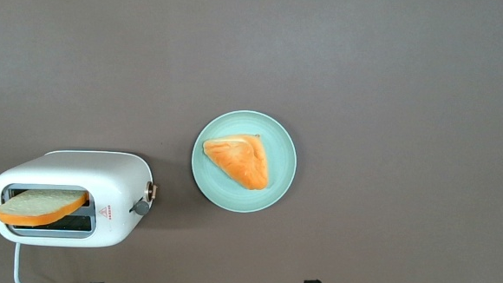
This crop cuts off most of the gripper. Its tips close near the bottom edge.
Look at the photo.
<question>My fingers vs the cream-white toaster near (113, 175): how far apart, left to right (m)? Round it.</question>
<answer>0.18 to the left</answer>
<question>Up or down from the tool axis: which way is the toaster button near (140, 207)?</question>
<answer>down</answer>
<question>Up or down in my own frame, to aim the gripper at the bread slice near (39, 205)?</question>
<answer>down</answer>
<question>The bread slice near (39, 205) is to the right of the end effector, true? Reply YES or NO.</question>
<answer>NO.</answer>
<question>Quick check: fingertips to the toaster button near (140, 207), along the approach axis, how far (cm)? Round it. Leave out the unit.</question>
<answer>38</answer>
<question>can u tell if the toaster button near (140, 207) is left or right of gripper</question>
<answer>left</answer>
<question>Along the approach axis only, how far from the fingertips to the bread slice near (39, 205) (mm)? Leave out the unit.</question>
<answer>327</answer>
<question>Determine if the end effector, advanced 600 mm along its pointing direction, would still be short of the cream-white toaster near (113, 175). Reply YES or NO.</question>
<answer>NO.</answer>
